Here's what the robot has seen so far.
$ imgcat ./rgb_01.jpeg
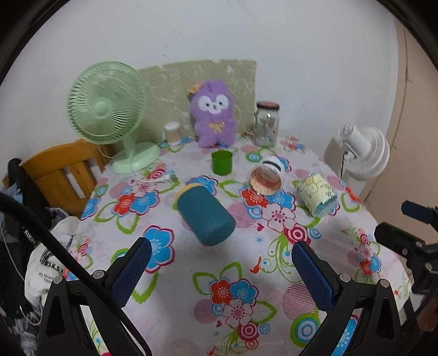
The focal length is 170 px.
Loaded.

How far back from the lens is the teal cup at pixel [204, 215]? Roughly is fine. 26 centimeters
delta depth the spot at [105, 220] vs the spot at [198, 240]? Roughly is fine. 5 centimeters
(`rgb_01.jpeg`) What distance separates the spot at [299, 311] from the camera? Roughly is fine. 17 centimeters
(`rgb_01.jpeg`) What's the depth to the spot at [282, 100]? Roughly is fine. 56 centimeters
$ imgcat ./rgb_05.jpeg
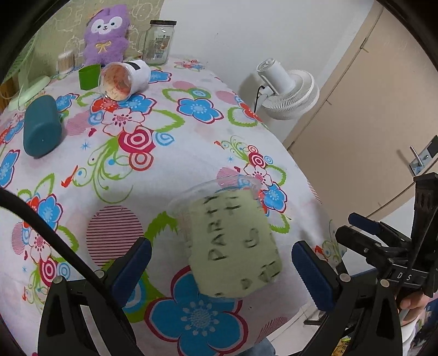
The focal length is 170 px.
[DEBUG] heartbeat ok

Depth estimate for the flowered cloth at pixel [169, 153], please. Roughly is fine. 19 centimeters
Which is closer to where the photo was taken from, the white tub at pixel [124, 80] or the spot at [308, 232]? the spot at [308, 232]
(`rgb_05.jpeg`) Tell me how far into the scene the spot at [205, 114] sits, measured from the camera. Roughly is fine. 26 centimeters
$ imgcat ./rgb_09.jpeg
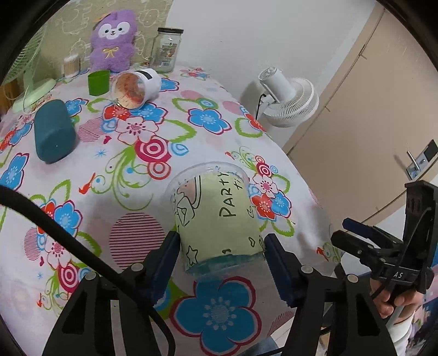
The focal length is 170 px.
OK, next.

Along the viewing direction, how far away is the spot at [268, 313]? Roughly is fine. 13 centimeters
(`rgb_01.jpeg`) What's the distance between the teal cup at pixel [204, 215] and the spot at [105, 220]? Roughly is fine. 24 centimeters
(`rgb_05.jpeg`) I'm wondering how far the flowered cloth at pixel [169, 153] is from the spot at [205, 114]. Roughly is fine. 11 centimeters
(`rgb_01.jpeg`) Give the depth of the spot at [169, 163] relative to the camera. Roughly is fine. 47 centimeters
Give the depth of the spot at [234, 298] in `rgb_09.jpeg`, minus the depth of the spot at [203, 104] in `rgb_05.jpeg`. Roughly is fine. -14 centimeters
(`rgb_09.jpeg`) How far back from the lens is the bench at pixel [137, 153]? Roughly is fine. 19 centimeters
